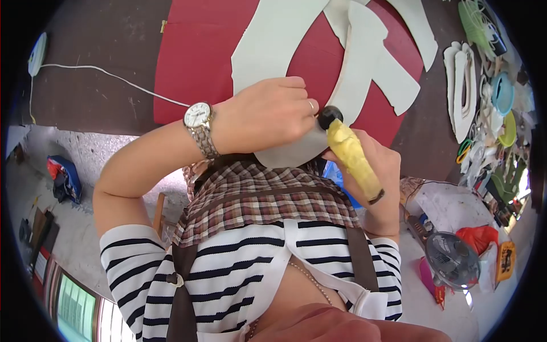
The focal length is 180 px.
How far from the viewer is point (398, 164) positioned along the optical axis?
0.609 ft

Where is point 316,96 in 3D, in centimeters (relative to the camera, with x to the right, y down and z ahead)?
(5.7, -9.9, 22.0)

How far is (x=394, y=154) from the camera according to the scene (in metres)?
0.179

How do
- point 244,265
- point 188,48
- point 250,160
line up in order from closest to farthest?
point 244,265, point 188,48, point 250,160

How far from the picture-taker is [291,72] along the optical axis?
0.194 meters

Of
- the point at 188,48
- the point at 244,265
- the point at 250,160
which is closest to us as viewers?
the point at 244,265

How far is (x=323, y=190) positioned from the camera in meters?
0.232

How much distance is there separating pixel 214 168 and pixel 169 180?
0.976 metres

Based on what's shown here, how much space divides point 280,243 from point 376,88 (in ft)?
0.832

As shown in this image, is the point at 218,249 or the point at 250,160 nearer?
the point at 218,249

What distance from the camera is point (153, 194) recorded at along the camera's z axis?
110.5 cm

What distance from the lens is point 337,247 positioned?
0.192 m

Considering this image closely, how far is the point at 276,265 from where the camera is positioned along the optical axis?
0.565 feet

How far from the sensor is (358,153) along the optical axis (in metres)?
0.157

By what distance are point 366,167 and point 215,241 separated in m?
0.166

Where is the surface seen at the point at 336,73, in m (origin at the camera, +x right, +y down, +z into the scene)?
(0.084, -0.130, 0.202)

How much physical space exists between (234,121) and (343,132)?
109 mm

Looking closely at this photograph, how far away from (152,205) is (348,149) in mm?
1471

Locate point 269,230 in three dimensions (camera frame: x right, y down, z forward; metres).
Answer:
(-0.005, 0.067, 0.182)

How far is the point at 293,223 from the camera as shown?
0.203 m

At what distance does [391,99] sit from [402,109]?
3.6cm

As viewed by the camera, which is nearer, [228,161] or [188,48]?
[188,48]

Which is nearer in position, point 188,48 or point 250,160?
point 188,48
